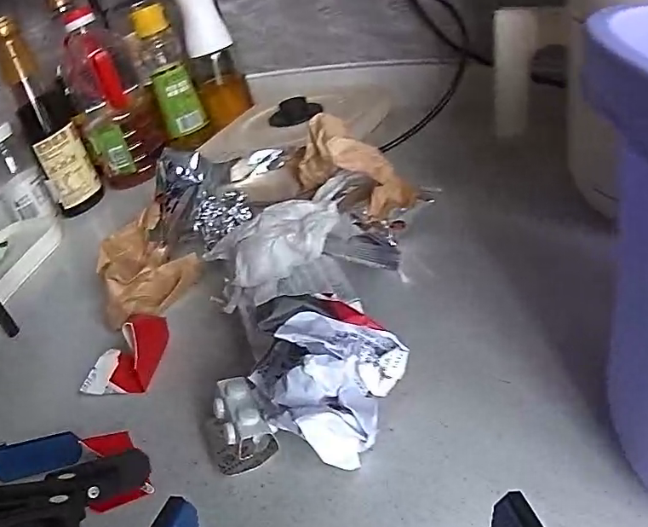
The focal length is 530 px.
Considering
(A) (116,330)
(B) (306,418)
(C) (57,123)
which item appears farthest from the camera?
(C) (57,123)

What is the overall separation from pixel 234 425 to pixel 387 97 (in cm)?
39.4

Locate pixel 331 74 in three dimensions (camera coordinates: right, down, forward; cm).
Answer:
(0.7, -21.9, 57.7)

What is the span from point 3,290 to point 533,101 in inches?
21.77

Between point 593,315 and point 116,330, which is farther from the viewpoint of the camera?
point 116,330

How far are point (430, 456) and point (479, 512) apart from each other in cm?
3.6

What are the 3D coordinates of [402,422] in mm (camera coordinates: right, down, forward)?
(37, 73, 233)

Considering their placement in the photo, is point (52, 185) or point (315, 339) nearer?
point (315, 339)

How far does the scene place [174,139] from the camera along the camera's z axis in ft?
1.926

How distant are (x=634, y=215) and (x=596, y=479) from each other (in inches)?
4.58

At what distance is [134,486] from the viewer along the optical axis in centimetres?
21.1

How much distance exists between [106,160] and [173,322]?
0.988 feet

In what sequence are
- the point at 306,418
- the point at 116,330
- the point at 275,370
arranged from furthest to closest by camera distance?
the point at 116,330
the point at 275,370
the point at 306,418

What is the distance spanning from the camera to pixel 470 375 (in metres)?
0.246

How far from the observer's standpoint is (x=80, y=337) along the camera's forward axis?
35.8 cm

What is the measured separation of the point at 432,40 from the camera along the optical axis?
1.670 feet

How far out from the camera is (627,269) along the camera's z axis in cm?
15.6

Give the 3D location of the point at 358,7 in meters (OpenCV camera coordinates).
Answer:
(0.035, -0.280, 0.520)

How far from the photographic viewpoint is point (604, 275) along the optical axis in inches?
11.01

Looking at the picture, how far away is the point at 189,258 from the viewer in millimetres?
375

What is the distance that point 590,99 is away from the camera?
12.8cm

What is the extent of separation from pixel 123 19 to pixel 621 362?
24.33 inches

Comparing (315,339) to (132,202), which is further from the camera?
(132,202)
